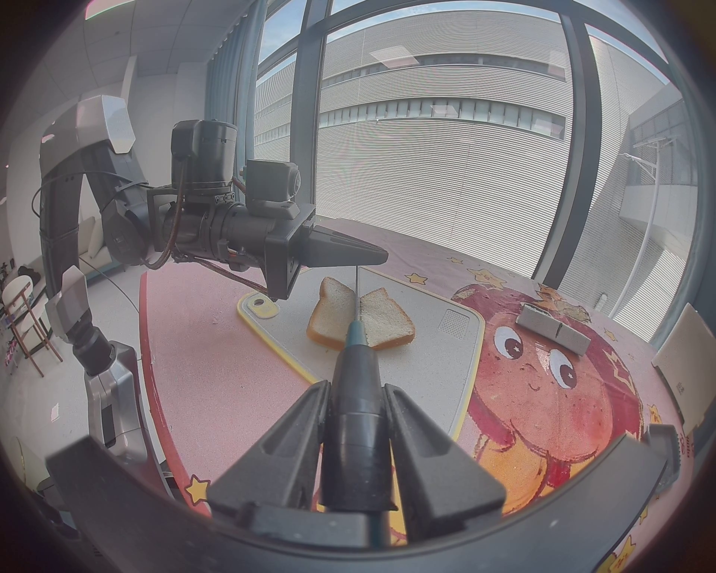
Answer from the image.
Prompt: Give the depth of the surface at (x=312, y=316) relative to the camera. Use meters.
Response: 0.18

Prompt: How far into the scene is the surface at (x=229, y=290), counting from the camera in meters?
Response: 0.24

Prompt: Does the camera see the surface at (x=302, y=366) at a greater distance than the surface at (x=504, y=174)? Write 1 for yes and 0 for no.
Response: 0

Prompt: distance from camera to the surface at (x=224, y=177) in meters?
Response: 0.13

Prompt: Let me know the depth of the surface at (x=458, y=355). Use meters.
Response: 0.17

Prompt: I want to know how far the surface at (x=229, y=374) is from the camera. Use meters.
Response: 0.14

